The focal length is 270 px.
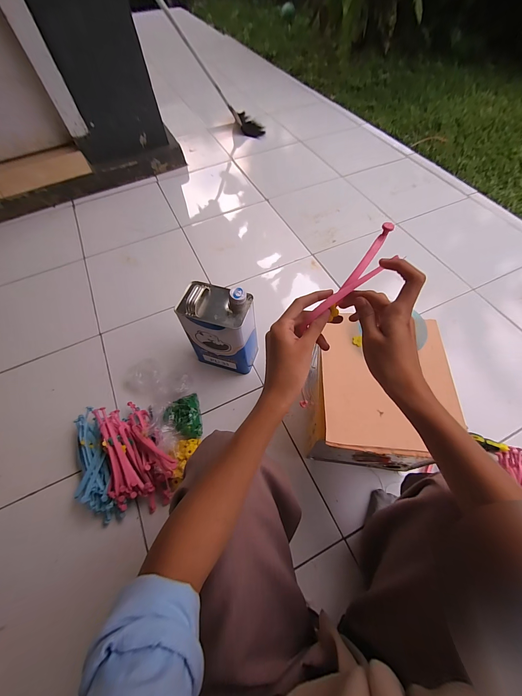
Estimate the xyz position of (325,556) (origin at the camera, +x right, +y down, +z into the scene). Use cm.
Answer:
(13.6, 44.0, 57.3)

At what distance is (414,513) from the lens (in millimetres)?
321

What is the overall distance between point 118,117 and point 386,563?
1.631 meters

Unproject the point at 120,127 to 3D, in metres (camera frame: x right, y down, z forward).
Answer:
(-0.592, -0.929, 1.145)

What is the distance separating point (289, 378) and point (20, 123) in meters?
1.494

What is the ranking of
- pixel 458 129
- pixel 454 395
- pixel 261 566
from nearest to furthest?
pixel 261 566, pixel 454 395, pixel 458 129

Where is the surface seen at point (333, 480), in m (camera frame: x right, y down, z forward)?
(0.172, 0.312, 0.641)

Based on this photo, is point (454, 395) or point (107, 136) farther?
point (107, 136)

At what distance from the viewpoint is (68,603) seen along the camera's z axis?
0.541 metres

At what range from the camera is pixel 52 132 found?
42.87 inches

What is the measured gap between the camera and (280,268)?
98.1 cm

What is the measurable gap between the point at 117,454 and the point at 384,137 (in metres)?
1.841

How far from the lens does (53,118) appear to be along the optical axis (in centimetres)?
106.1

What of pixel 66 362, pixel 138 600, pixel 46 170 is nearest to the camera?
pixel 138 600

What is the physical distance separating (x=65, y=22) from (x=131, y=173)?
1.476 ft

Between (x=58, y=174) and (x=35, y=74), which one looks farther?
(x=58, y=174)

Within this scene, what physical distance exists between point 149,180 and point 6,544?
138.2cm

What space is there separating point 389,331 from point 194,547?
267mm

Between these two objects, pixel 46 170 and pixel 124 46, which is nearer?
pixel 124 46

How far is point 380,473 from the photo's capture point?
643 mm

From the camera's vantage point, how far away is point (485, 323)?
868 mm

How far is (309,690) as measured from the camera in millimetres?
212

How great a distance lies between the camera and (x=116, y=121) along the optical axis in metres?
1.126
